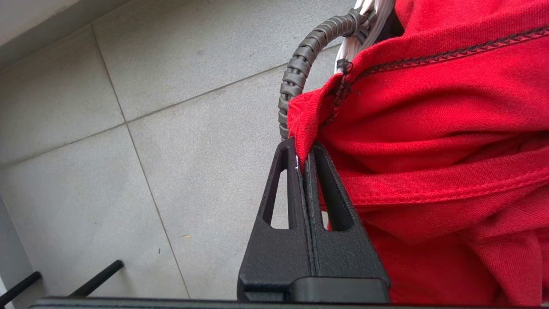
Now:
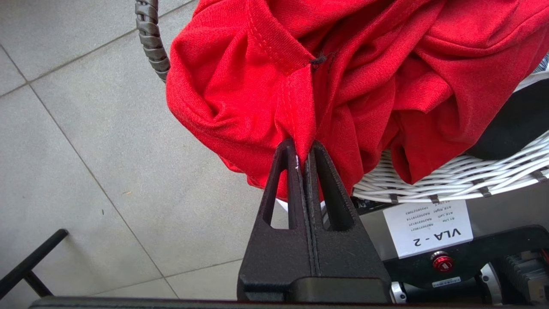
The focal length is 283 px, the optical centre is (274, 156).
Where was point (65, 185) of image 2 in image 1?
[132, 218]
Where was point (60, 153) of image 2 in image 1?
[135, 188]
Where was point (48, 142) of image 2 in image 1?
[128, 176]
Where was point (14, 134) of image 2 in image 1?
[103, 165]
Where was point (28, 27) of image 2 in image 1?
[139, 77]
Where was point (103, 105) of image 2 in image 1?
[183, 149]
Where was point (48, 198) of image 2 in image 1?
[115, 228]
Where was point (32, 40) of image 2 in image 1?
[138, 88]
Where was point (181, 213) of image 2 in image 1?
[234, 267]
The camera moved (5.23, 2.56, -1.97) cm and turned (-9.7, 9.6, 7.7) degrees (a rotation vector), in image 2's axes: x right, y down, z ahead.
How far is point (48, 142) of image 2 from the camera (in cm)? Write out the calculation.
Same point in image 1: (128, 176)
Lens distortion: small
With the camera's turn undone = (128, 176) rotated by (9.7, -9.6, -7.7) degrees = (64, 152)
Disparity in x = 64 - 48 = 16 px
Pixels from centre = 64 - 274 = -210 px
Depth = (focal length * move right - pixels from centre * move ahead) / disparity = (283 * 5.23 - (-210) * (-1.97)) / 16 = (1480.09 - 413.7) / 16 = 1066.39 / 16 = 66.6 cm
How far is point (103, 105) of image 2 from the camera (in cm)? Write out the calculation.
Same point in image 1: (183, 149)
Lens distortion: small
With the camera's turn undone = (183, 149) rotated by (9.7, -9.6, -7.7) degrees = (122, 115)
Disparity in x = 122 - 103 = 19 px
Pixels from centre = 122 - 274 = -152 px
Depth = (focal length * move right - pixels from centre * move ahead) / disparity = (283 * 5.23 - (-152) * (-1.97)) / 19 = (1480.09 - 299.44) / 19 = 1180.65 / 19 = 62.1 cm
